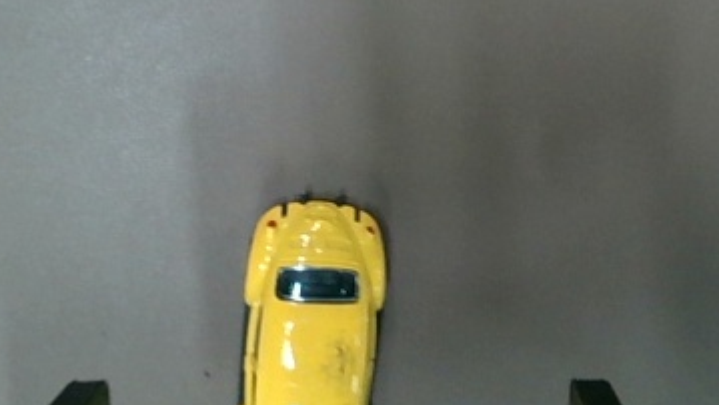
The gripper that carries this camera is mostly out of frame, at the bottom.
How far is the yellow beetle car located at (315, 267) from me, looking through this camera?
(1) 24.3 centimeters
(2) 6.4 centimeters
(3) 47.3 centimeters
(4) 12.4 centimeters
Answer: 1
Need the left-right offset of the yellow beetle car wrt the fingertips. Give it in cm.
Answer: 1.3 centimeters to the left
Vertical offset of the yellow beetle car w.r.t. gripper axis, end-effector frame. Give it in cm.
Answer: 0.3 centimeters up
